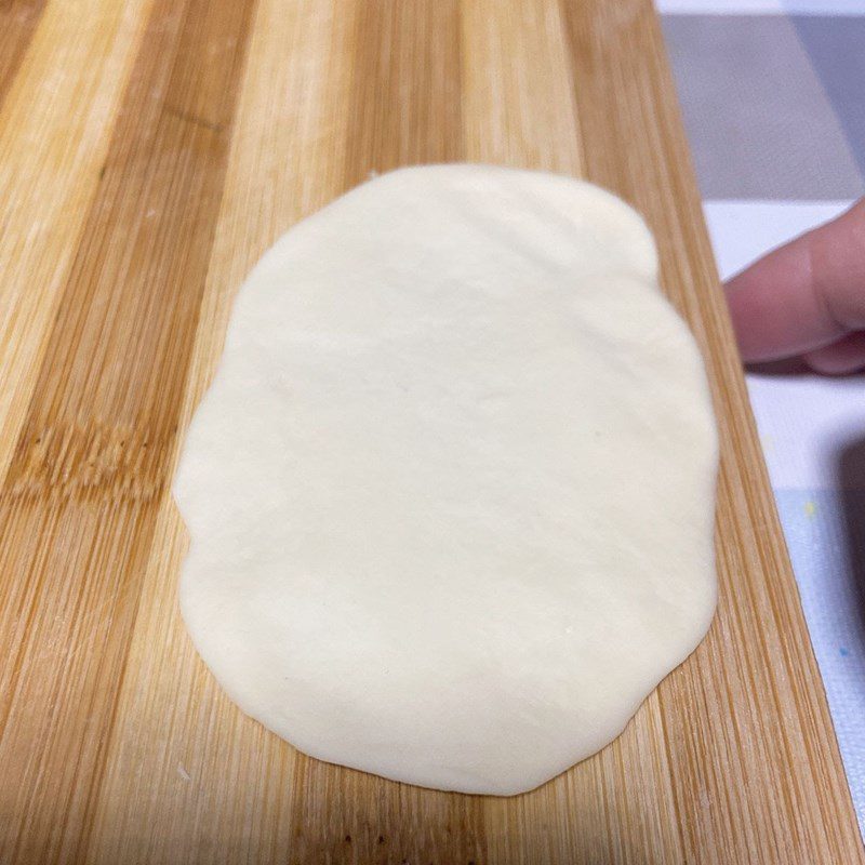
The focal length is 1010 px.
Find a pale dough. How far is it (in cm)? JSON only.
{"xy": [451, 481], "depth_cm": 14.3}
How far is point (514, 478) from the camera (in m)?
0.143
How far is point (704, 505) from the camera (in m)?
0.145
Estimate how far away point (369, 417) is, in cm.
14.7
